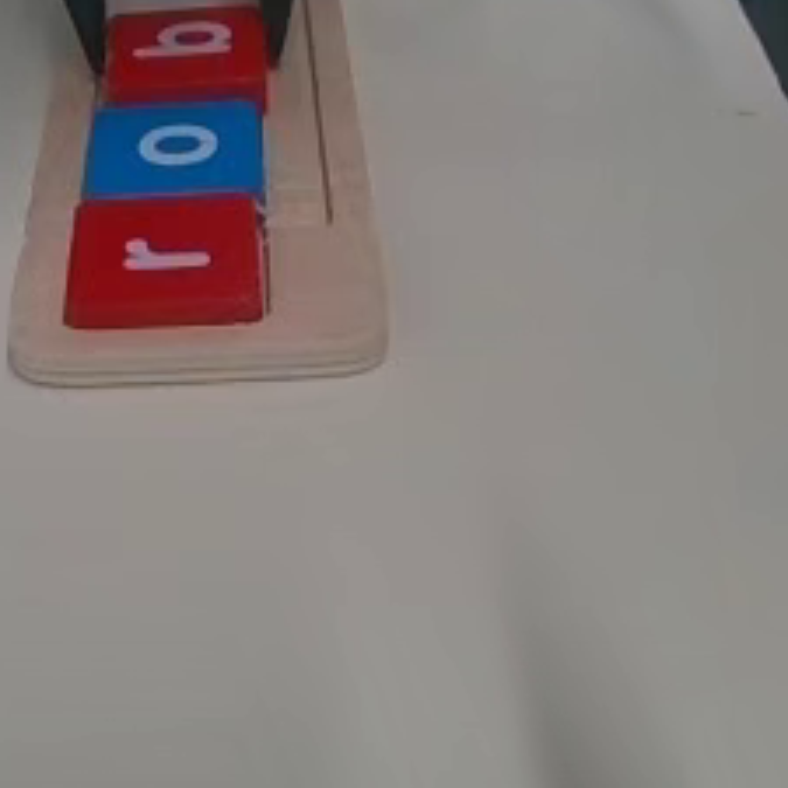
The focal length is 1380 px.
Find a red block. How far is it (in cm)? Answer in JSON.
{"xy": [152, 257], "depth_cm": 23.2}
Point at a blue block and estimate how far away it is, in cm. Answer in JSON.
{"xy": [152, 148], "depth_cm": 25.8}
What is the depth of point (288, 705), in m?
0.171
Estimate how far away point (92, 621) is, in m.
0.182
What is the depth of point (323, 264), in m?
0.236
